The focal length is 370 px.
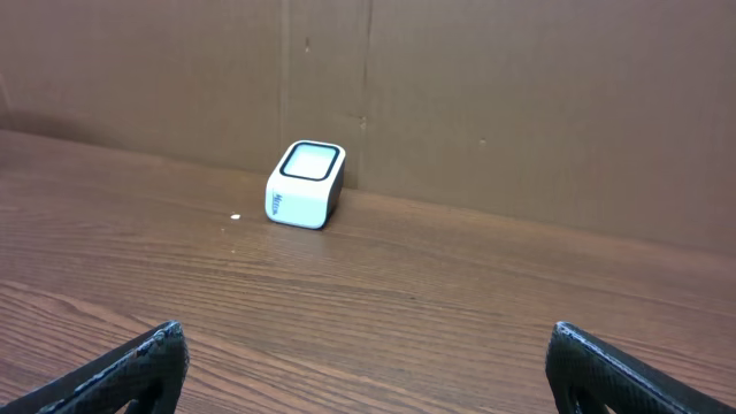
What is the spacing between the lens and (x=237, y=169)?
2.314 feet

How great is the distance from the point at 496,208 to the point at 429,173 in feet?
0.413

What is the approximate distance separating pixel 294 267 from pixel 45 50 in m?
0.717

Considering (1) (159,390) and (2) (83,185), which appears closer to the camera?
(1) (159,390)

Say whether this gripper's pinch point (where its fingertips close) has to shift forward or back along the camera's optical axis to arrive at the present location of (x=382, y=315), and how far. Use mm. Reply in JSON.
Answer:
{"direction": "forward", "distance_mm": 281}

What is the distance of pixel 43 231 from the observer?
1.512 feet

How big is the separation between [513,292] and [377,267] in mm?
159

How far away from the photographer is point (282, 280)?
1.359 feet

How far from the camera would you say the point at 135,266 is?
414 mm

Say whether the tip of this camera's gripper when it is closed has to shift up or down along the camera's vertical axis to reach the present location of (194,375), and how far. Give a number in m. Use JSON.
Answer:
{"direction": "down", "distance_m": 0.100}

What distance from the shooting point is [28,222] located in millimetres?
478

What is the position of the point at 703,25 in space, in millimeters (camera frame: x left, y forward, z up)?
(-424, 465, 225)

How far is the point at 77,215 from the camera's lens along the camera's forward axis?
0.503 meters

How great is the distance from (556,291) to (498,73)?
12.36 inches

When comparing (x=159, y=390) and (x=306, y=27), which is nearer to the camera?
(x=159, y=390)

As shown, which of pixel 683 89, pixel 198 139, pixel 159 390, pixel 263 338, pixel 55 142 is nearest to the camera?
pixel 159 390

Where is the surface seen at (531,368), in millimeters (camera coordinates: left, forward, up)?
(-148, 328, -144)

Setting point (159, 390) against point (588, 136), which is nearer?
point (159, 390)

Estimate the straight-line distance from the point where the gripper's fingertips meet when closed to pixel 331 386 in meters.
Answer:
0.230

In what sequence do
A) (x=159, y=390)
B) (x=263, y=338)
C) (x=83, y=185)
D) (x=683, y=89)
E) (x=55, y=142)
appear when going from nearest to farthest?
(x=159, y=390) < (x=263, y=338) < (x=683, y=89) < (x=83, y=185) < (x=55, y=142)

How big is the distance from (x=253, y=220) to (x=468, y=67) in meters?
0.385

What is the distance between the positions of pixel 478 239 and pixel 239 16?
20.29 inches

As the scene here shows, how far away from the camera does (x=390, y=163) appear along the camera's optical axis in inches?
25.05

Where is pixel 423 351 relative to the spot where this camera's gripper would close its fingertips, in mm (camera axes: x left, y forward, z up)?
(-54, 242, -97)

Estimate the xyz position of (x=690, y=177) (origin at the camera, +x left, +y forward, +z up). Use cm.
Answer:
(-47.0, 53.2, 4.0)

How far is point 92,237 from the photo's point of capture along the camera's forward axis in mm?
457

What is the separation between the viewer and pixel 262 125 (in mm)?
667
